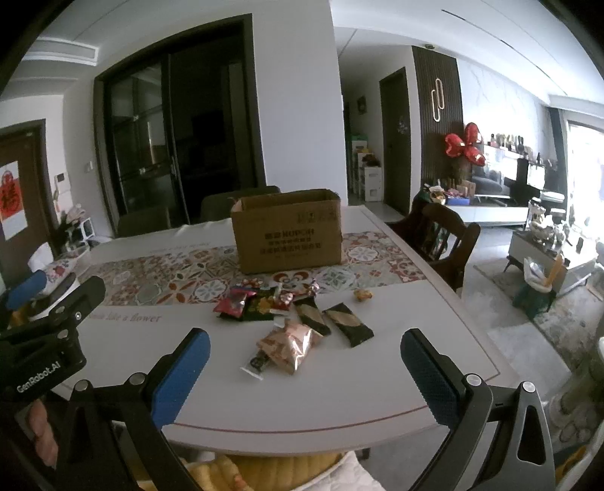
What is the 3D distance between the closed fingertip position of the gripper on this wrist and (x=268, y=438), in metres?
0.184

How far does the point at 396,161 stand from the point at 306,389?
341.7 centimetres

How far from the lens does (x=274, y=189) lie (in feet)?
3.230

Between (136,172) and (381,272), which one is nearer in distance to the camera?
(381,272)

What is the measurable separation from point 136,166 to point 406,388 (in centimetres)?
229.7

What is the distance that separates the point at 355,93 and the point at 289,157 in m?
3.580

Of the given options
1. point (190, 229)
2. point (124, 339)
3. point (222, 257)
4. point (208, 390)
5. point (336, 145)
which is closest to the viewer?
point (208, 390)

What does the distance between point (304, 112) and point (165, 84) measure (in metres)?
1.219

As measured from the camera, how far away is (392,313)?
14.76 inches

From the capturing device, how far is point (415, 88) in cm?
194.3

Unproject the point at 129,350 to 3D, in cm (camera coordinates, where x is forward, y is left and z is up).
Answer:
(31.4, 32.5, -16.6)

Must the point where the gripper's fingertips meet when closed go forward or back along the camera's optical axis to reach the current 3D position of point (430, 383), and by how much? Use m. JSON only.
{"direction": "back", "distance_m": 0.055}

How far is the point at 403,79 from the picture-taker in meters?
2.145

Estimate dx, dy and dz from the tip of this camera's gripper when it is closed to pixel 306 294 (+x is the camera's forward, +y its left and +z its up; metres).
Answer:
(0.310, 0.000, -0.029)

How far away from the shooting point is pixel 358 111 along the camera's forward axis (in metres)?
3.786

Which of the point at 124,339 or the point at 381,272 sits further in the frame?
the point at 381,272

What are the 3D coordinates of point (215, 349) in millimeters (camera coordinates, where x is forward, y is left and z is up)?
(328, 142, -141)

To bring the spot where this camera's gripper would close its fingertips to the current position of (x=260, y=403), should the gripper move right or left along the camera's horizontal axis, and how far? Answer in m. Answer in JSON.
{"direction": "left", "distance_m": 0.057}

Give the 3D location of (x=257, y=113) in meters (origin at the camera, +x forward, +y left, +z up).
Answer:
(1.377, 0.340, 1.024)

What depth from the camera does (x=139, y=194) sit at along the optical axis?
1659 millimetres

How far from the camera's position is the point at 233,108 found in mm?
1464

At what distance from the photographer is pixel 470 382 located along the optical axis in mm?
61

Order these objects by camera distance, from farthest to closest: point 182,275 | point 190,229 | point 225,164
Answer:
point 225,164
point 190,229
point 182,275

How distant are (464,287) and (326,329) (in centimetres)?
171.3

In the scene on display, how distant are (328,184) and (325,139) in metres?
0.340

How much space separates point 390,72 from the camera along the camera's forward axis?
7.735 ft

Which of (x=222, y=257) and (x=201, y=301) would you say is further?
(x=222, y=257)
